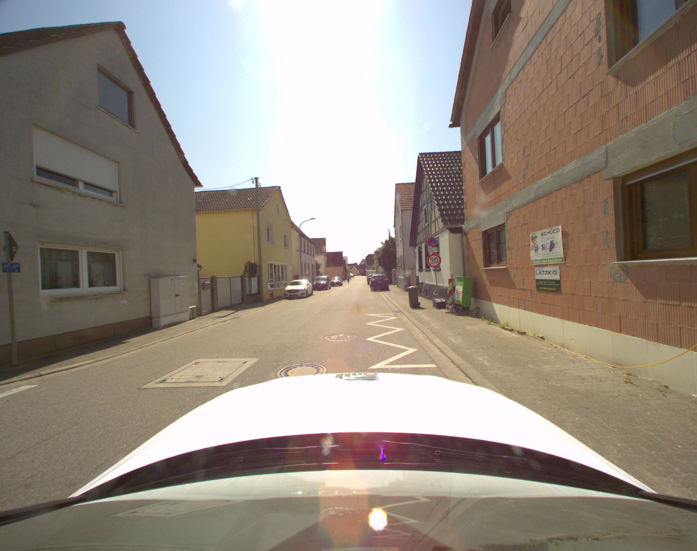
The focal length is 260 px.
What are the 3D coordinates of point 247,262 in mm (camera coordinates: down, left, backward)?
(-824, 7661, -18885)

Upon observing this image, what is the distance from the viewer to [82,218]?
702 centimetres

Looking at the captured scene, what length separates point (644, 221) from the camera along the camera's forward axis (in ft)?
12.2

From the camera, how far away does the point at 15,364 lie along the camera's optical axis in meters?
5.48

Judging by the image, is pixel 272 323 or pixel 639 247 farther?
pixel 272 323

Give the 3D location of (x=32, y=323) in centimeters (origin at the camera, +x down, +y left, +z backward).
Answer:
(111, 723, -587)

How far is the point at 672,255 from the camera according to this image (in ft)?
10.6

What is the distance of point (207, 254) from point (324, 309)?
1202cm

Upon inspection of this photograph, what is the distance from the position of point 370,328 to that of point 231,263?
49.2 feet

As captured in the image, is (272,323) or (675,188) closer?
(675,188)

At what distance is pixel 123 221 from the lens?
819 centimetres

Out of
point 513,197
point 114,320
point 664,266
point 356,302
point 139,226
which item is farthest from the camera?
point 356,302

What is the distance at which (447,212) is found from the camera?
1076 centimetres

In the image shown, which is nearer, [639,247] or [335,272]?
[639,247]

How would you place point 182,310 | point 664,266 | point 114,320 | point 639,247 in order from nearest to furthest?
point 664,266 < point 639,247 < point 114,320 < point 182,310

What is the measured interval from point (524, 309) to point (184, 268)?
1212cm

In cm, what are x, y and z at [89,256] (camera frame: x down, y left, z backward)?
(-50, 756, -747)

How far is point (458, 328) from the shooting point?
688 centimetres

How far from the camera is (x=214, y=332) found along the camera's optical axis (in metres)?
8.02

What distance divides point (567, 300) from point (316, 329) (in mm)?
5824

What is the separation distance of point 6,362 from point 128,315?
2.86m

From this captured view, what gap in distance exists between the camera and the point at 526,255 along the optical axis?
601cm

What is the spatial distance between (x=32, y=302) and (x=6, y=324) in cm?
60
